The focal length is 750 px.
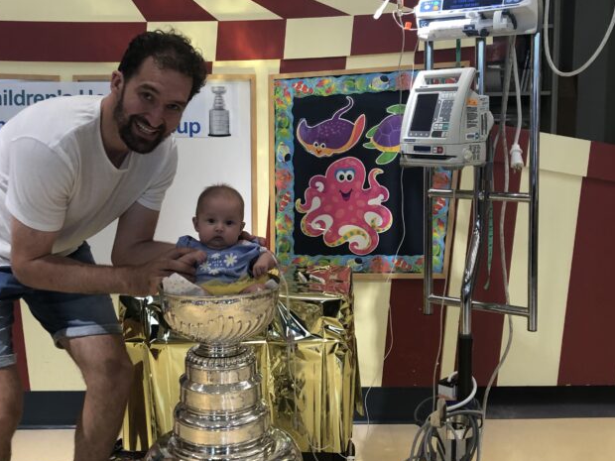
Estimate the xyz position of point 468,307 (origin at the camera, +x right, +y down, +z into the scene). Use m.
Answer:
(0.42, 0.20, 1.96)

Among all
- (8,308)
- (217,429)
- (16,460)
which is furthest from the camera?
(16,460)

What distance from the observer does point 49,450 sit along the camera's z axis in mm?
2873

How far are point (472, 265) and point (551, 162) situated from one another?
125 centimetres

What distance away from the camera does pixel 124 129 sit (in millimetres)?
1934

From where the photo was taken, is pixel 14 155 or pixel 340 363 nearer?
pixel 14 155

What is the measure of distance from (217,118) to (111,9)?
0.58 metres

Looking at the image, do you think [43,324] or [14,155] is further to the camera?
[43,324]

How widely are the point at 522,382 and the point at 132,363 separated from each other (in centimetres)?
173

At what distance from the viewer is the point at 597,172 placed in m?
3.03

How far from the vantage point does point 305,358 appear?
7.38ft

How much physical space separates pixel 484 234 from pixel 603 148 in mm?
1306

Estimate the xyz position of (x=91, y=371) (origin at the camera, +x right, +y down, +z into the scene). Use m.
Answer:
(-0.61, 0.40, 2.12)

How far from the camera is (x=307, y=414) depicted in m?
2.27

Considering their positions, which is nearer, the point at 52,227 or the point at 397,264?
the point at 52,227

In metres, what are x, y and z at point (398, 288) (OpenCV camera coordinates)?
(0.37, 0.24, 3.07)

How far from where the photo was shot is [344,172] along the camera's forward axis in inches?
118

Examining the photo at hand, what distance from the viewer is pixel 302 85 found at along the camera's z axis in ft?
9.64

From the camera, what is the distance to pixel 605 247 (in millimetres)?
3106

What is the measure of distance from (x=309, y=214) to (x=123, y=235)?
0.94 meters

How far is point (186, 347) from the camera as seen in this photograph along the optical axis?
7.58 ft

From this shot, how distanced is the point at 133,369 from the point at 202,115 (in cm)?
112

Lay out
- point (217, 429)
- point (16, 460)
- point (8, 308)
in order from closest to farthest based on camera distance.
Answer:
point (217, 429) → point (8, 308) → point (16, 460)
